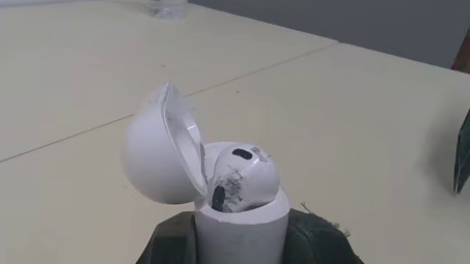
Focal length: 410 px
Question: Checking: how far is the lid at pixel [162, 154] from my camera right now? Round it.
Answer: 8 cm.

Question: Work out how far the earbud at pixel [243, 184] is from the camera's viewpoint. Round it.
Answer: 8 cm.

